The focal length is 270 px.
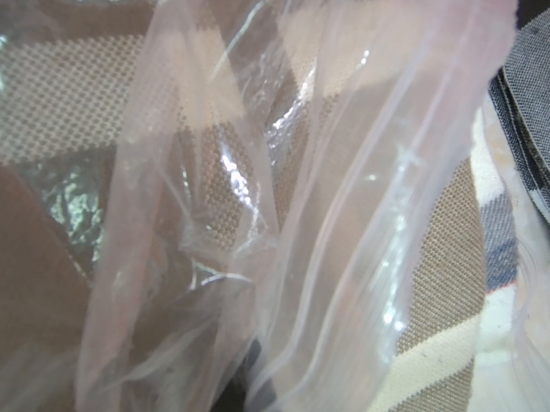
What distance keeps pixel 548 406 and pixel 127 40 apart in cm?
39.7

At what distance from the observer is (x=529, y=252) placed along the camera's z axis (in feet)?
0.799

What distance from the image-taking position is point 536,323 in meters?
0.254

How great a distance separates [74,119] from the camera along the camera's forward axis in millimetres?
70

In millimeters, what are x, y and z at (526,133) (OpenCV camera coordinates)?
(183, -50, 216)

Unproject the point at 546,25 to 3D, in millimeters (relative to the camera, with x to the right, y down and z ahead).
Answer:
(189, -119, 207)

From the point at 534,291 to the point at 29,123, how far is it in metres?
0.347

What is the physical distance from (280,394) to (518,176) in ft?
0.793

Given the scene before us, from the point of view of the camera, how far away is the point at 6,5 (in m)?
0.063

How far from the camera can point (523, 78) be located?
0.684 feet

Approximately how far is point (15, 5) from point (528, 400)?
39.6 centimetres

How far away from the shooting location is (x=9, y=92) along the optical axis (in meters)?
0.064

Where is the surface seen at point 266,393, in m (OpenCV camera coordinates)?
(-0.003, 0.046, 0.071)

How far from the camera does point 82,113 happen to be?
2.78 inches

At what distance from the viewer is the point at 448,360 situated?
147mm

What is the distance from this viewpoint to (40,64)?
66 mm
